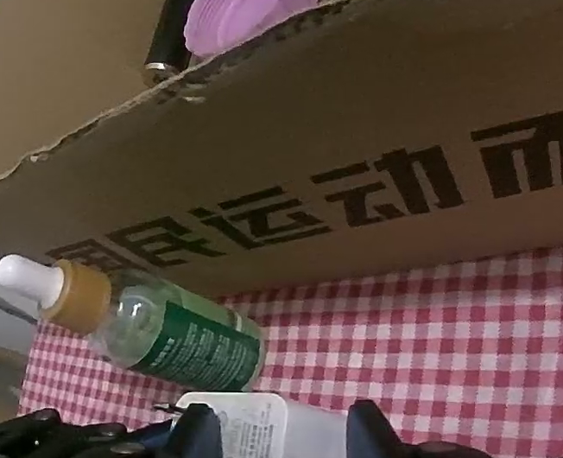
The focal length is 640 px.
(1) Which of point (381, 450) and point (112, 31) is at the front, depth-wise?
Solution: point (381, 450)
(2) I need to know which of point (518, 269) and point (275, 51) is farther from the camera.
Solution: point (518, 269)
(3) Give me the depth of point (500, 111).
Solution: approx. 5.1 inches
(4) Along the viewing direction, how far away is point (384, 382)?
Solution: approx. 8.9 inches
(5) how far away is point (501, 184) from the camera in this shot
Solution: approx. 6.4 inches
(6) how far is point (112, 31) from point (381, 450) in real life
Solution: approx. 12.6 inches
(7) Please compute the straight-line distance between point (501, 184) and point (500, 111).
Solution: approx. 1.4 inches
